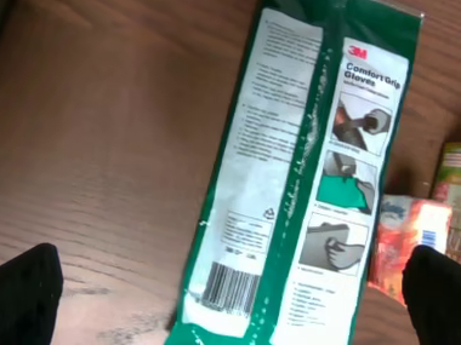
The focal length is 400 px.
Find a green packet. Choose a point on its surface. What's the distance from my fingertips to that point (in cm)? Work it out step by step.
Where the fingertips would meet: pixel (225, 266), depth ≈ 9.5 cm
Green packet: pixel (306, 151), depth ≈ 29.6 cm
Ahead = object depth − fingertip depth = 29.6 − 9.5 = 20.1 cm
Right of the fingertips ≈ 5.8 cm
Down from the fingertips ≈ -1.5 cm
Straight-line distance = √(ahead² + right² + down²) = √(20.1² + 5.8² + (-1.5)²) = 21.0 cm
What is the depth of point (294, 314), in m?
0.285
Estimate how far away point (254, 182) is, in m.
0.288
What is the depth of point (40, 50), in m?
0.286
